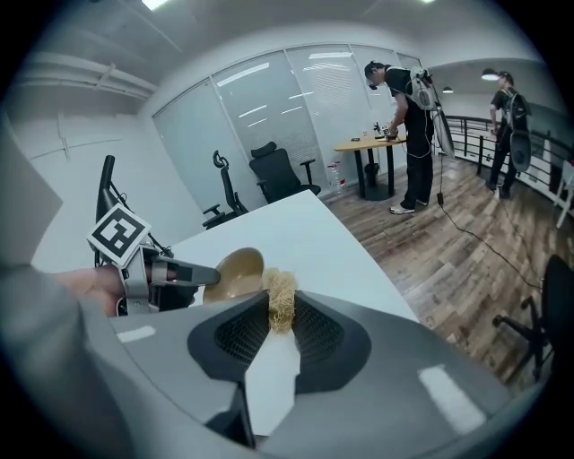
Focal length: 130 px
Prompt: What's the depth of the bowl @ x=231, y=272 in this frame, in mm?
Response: 222 millimeters

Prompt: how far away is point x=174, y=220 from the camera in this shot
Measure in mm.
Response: 1565 millimeters

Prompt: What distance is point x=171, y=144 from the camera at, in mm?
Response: 1511 millimeters

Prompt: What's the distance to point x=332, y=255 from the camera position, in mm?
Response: 233 millimeters

